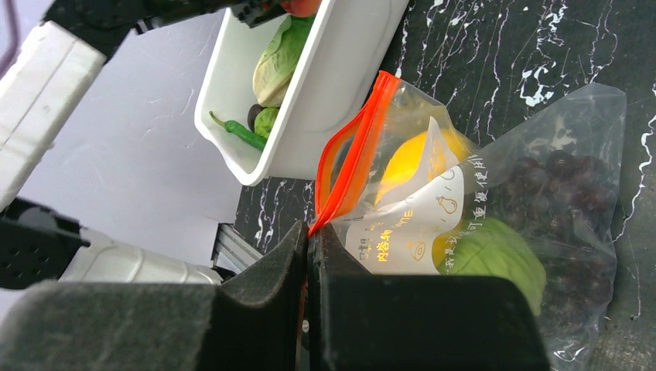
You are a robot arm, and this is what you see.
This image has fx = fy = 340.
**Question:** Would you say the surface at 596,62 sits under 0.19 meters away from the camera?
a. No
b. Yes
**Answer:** a. No

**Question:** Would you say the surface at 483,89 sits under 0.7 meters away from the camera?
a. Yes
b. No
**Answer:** a. Yes

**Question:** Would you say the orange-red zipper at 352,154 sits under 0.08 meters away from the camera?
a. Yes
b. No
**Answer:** b. No

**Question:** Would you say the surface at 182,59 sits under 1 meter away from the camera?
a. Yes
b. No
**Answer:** a. Yes

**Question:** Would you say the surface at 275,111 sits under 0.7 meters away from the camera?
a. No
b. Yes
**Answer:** b. Yes

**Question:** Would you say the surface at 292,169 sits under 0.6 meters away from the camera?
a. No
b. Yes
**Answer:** b. Yes

